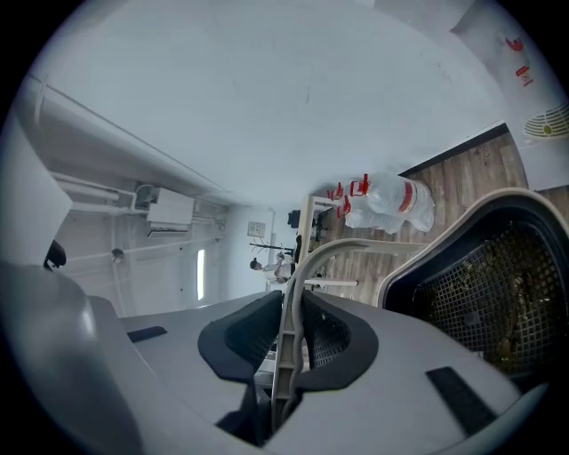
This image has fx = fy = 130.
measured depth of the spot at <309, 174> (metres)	1.182
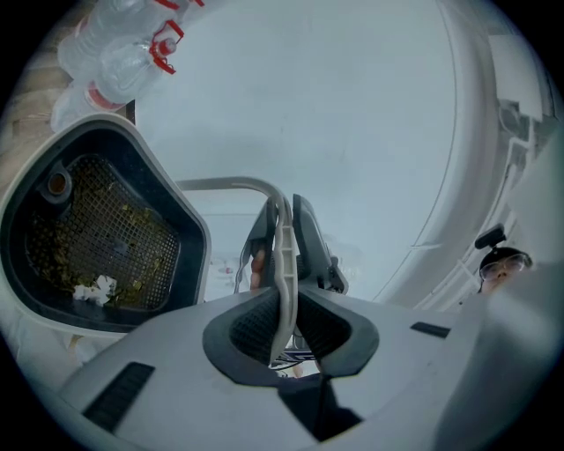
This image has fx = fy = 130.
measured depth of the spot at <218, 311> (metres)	0.066
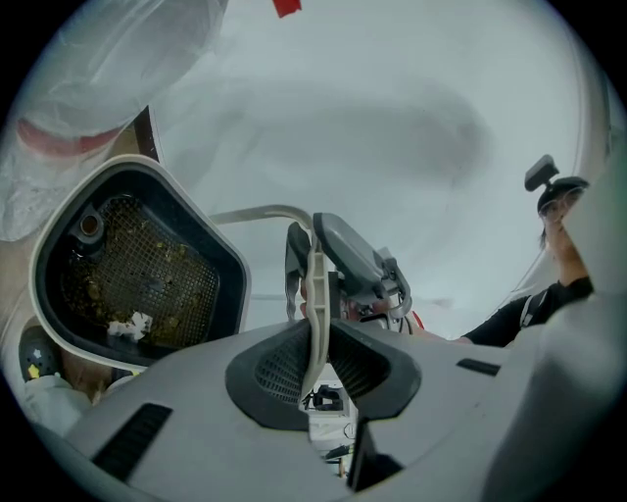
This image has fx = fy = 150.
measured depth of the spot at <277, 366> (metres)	0.068
